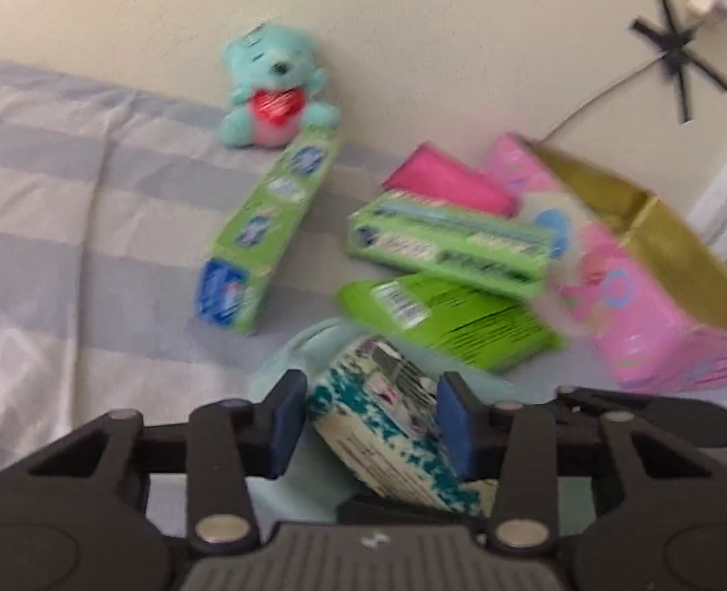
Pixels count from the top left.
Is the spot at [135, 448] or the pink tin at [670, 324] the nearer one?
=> The spot at [135, 448]
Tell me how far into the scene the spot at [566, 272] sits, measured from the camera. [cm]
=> Roughly 40.3 centimeters
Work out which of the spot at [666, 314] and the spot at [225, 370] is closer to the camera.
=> The spot at [225, 370]
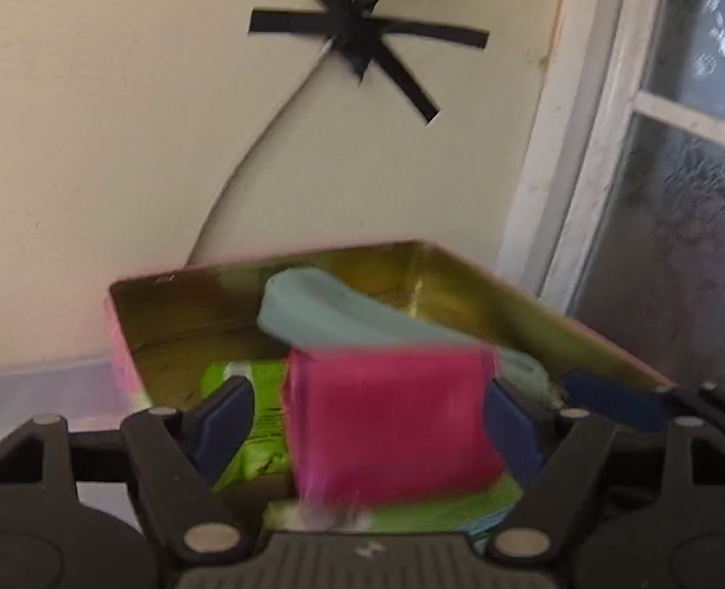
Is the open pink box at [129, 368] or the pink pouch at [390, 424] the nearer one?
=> The pink pouch
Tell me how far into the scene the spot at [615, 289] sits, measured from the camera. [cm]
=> Roughly 54.7 centimeters
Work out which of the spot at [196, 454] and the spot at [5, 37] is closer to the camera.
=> The spot at [196, 454]
